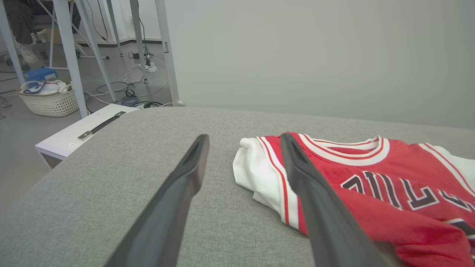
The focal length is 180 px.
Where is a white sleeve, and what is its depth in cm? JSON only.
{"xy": [254, 173], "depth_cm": 21.3}
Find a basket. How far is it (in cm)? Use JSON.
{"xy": [56, 104], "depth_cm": 97.6}
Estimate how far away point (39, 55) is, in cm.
181.5
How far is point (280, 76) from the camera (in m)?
0.599
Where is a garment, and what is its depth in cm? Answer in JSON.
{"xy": [403, 184], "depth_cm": 19.7}
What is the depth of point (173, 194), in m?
0.068
